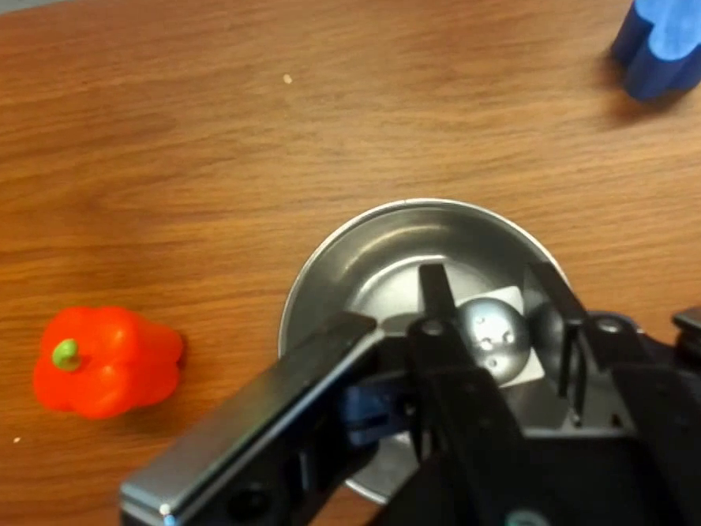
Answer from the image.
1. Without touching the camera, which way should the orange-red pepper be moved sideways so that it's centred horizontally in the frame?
Right.
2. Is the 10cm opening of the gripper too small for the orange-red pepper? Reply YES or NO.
NO.
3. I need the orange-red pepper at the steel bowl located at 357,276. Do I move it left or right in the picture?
Right.
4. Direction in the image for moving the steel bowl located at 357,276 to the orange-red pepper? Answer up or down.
Down.
